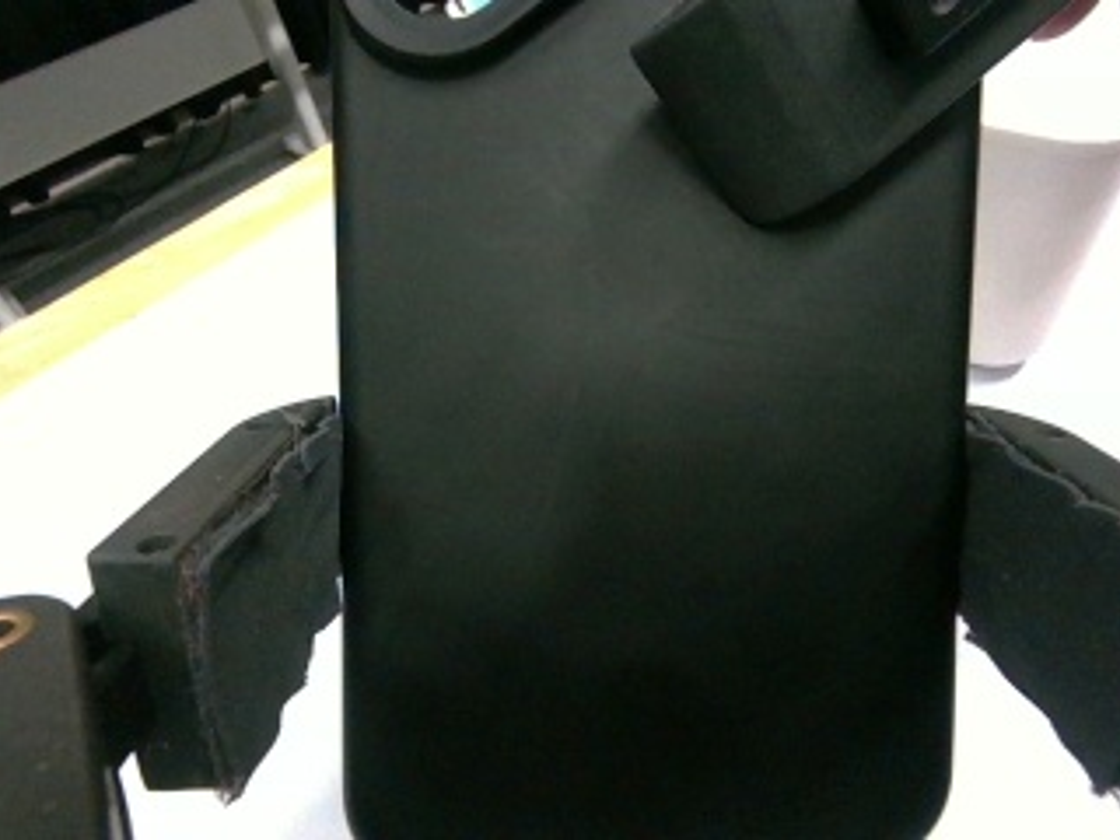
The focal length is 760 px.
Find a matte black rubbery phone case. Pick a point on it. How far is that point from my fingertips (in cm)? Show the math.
Where the fingertips would meet: at (640, 464), depth ≈ 11.2 cm
Matte black rubbery phone case: at (656, 379), depth ≈ 8.1 cm
Forward = object depth - fingertip depth = 8.1 - 11.2 = -3.1 cm
Right of the fingertips ≈ -0.1 cm
Down from the fingertips ≈ -1.1 cm
Total distance = sqrt(forward^2 + right^2 + down^2) = sqrt((-3.1)^2 + (-0.1)^2 + (-1.1)^2) = 3.3 cm
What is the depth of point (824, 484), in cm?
8.3
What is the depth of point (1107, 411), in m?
0.259
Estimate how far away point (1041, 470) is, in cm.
7.6
